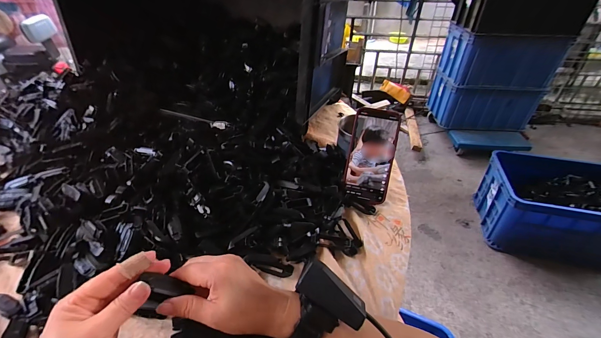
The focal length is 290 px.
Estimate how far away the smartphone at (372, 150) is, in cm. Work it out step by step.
Edges: (379, 109), (362, 199)
Physical size across the line of sight ≈ 16.1 cm
Apparent size = √((379 - 362)² + (199 - 109)²) = 92 px
Distance from the camera = focal length × physical size / apparent size = 290 × 16.1 / 92 = 50.8 cm
